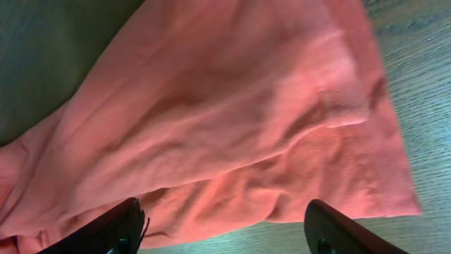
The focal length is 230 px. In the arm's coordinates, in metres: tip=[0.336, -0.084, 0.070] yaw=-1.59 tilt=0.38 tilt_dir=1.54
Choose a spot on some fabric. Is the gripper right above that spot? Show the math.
Fabric: at (224, 122)
Spot straight below the gripper: (264, 136)
Error right in the image ~ -0.029 m
Error up in the image ~ 0.005 m
Image right, in the arm's axes = (cos(yaw), sin(yaw)) = (cos(-1.59), sin(-1.59)) = (-0.019, -1.000)
Image up, in the arm's axes = (-sin(yaw), cos(yaw)) = (1.000, -0.019)
Move = error right * image right + error up * image up = -0.029 * (-0.019, -1.000) + 0.005 * (1.000, -0.019) = (0.006, 0.029) m
New position = tip + move = (0.336, -0.084) + (0.006, 0.029) = (0.342, -0.055) m
Length of the move = sqrt(0.006**2 + 0.029**2) = 0.030 m
Lined up (within 0.02 m)? 0.030 >= 0.02, so no
